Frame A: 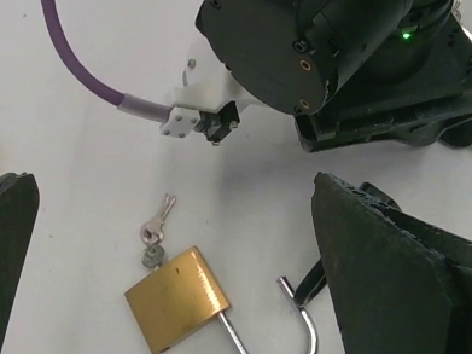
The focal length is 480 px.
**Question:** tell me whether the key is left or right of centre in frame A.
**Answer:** right

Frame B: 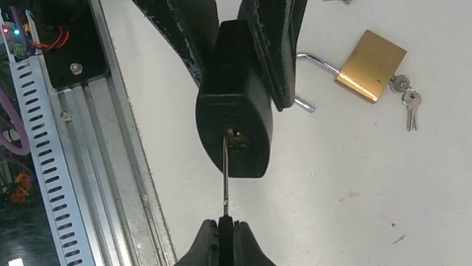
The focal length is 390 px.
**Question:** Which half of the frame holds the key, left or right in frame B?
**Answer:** right

